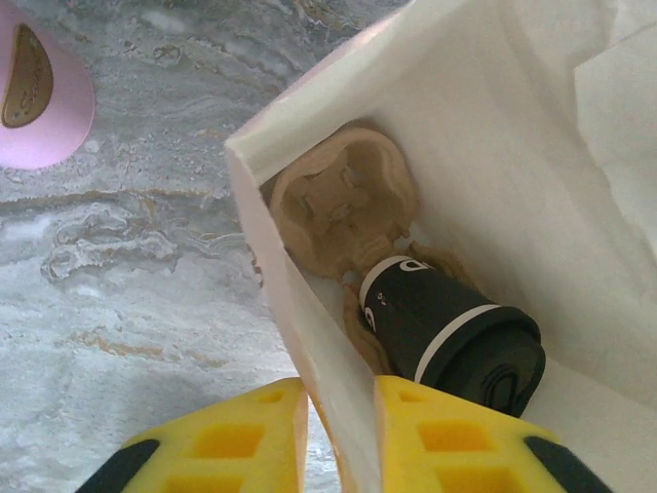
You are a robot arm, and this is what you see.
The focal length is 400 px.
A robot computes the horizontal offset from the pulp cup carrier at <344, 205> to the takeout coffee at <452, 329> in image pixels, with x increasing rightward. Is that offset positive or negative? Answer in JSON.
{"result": "positive"}
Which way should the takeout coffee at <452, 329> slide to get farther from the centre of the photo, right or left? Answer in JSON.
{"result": "right"}
